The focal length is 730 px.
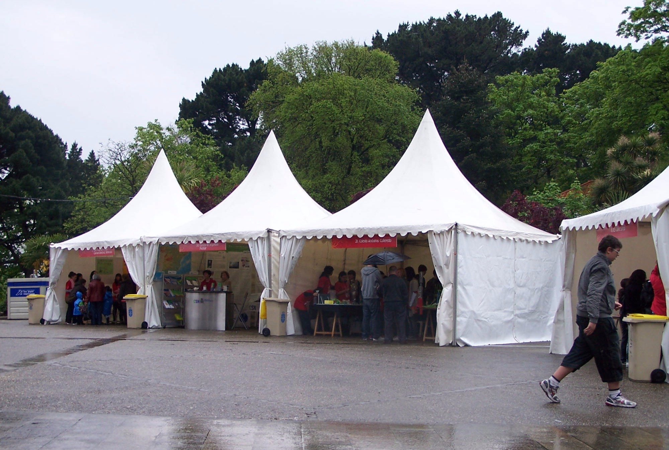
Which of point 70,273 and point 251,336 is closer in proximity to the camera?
point 251,336

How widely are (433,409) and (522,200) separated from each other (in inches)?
771

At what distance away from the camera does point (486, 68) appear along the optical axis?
51750 millimetres

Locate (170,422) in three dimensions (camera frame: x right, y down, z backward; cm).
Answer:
(-153, 184, -675)

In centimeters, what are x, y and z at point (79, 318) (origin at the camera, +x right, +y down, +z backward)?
(-760, 280, -2159)

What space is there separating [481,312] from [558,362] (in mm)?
3341

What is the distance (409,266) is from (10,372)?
458 inches

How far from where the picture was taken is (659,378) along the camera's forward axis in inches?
376

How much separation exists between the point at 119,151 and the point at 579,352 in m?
41.0

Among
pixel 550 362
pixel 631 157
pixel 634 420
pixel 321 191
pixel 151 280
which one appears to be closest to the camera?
pixel 634 420

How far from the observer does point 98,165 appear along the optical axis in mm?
65188

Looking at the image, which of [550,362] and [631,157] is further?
[631,157]

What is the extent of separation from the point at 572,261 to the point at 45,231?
39.5 m

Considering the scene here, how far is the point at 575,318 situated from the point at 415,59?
134 ft

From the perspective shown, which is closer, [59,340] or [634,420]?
[634,420]

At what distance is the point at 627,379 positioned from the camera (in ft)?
32.8

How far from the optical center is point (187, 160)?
151ft

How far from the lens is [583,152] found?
128 feet

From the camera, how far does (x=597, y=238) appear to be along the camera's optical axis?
13086 mm

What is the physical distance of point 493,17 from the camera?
54.1 metres

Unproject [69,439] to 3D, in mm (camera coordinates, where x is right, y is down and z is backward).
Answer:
(-2181, 1764, -5969)

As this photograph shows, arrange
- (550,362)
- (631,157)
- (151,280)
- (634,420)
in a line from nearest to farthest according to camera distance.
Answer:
(634,420) < (550,362) < (151,280) < (631,157)

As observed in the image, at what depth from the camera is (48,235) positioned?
39094 mm
